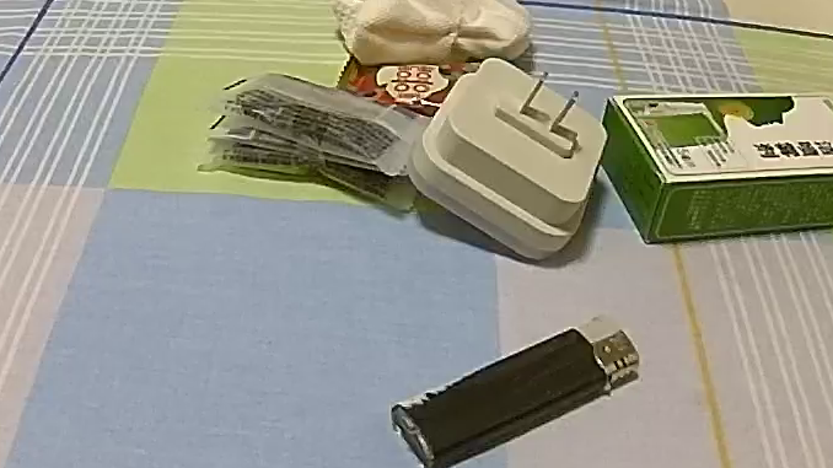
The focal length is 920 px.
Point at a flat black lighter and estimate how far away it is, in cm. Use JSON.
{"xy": [517, 399], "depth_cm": 27.1}
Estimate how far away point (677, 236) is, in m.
0.333
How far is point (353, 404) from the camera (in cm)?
28.0
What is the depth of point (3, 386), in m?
0.277
